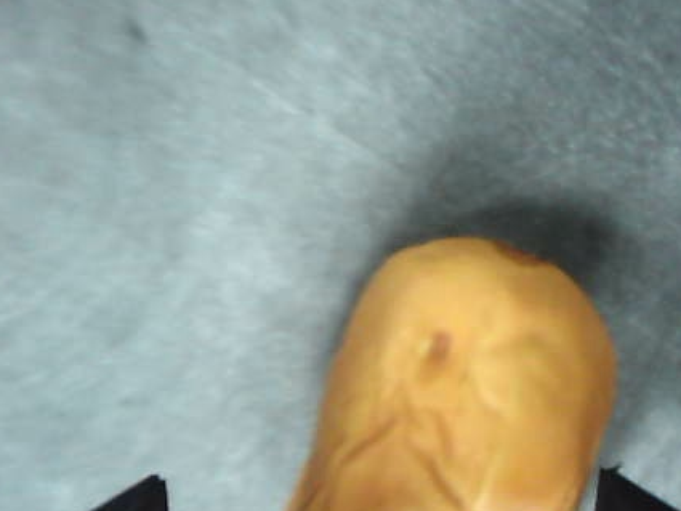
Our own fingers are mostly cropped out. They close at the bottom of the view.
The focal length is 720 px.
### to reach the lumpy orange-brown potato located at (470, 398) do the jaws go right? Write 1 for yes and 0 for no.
1

